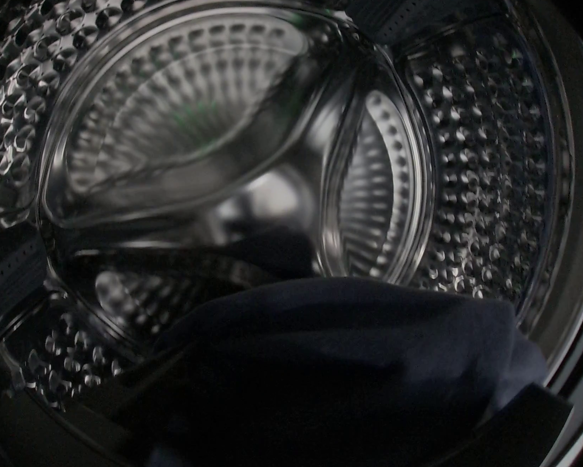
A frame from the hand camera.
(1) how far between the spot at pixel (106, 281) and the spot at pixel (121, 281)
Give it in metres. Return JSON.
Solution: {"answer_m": 0.02}
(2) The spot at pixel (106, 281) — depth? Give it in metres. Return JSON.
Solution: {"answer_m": 0.14}
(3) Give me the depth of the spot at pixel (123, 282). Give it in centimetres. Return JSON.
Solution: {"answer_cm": 15}
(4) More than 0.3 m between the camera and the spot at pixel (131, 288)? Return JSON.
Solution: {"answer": false}
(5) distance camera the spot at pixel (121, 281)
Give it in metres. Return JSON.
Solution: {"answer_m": 0.15}
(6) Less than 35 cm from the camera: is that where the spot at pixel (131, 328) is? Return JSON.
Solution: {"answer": true}
